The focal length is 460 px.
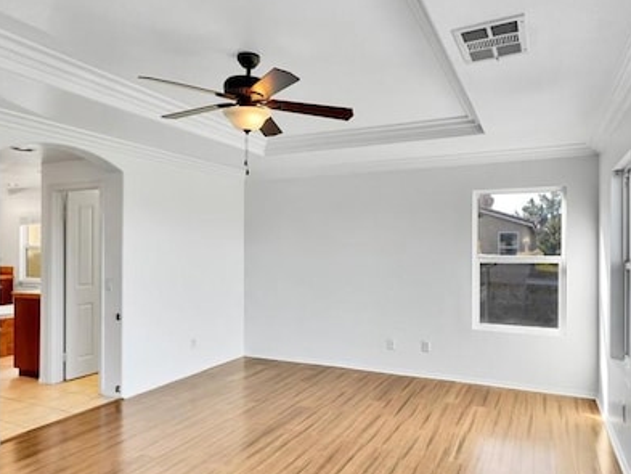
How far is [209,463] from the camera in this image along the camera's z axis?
3.12 metres

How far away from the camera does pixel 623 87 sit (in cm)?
267

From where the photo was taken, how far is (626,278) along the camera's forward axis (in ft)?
10.8

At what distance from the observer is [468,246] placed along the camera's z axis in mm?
4923

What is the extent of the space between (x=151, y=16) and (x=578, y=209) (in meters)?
4.03

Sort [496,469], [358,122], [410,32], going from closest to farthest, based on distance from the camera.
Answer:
[410,32], [496,469], [358,122]

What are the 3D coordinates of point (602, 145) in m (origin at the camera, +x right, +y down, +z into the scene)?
(2.45, -0.78, 3.91)

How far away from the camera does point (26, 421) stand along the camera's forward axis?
391cm

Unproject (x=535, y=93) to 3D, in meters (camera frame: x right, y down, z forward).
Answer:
(1.44, -0.93, 3.01)

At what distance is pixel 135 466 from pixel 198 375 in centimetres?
219

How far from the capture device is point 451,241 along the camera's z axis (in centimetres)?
499

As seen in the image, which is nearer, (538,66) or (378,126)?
(538,66)

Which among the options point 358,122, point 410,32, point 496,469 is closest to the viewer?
point 410,32

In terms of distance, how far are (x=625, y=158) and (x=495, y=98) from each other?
91cm

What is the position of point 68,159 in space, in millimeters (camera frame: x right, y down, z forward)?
(-2582, -800, 4971)

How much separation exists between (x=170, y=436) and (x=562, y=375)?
364 cm

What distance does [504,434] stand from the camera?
353cm

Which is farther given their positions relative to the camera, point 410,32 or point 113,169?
point 113,169

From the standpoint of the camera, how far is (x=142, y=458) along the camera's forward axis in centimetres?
319

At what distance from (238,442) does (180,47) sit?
107 inches

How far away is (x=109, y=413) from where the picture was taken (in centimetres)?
406

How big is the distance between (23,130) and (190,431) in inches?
104
